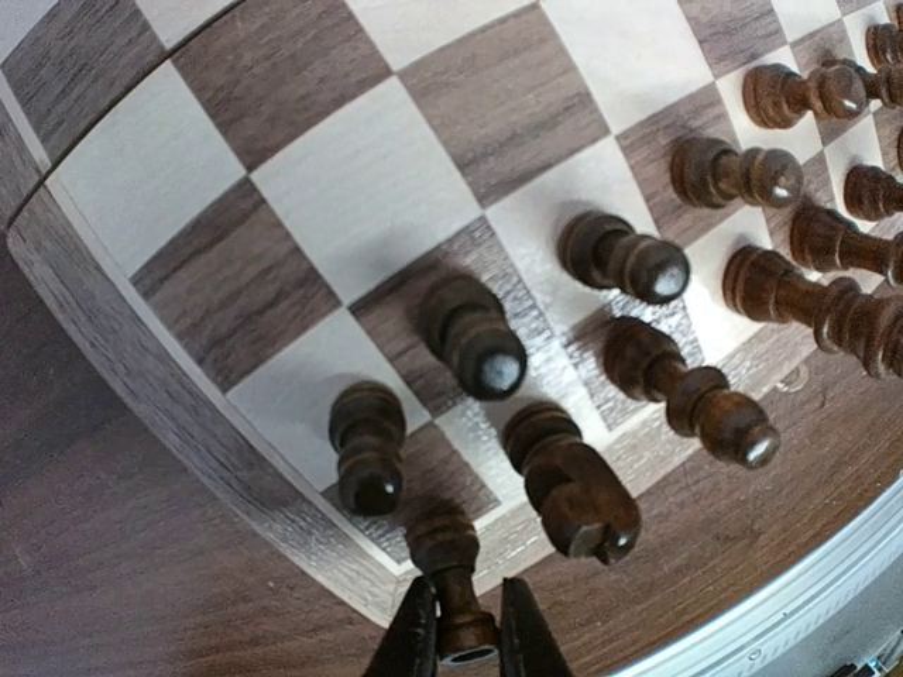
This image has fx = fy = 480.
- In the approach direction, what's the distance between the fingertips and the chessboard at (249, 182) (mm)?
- 15 millimetres.
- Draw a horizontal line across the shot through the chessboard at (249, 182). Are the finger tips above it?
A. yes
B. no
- B. no
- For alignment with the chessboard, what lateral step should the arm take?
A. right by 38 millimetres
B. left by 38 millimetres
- B. left by 38 millimetres
